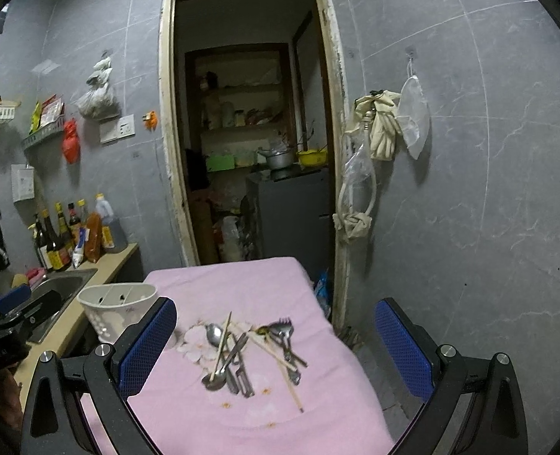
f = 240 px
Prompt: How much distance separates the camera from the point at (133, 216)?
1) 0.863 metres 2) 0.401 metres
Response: 1) 0.863 metres

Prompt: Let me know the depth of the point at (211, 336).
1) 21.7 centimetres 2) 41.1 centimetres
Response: 2) 41.1 centimetres

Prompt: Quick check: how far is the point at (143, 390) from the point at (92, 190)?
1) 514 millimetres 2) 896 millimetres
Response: 2) 896 millimetres

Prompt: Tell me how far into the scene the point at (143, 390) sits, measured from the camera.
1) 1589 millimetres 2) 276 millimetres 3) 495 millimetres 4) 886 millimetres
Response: 2) 276 millimetres

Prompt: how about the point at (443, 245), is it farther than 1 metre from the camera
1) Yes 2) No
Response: 2) No

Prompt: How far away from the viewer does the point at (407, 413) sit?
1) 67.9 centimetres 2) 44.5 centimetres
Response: 1) 67.9 centimetres

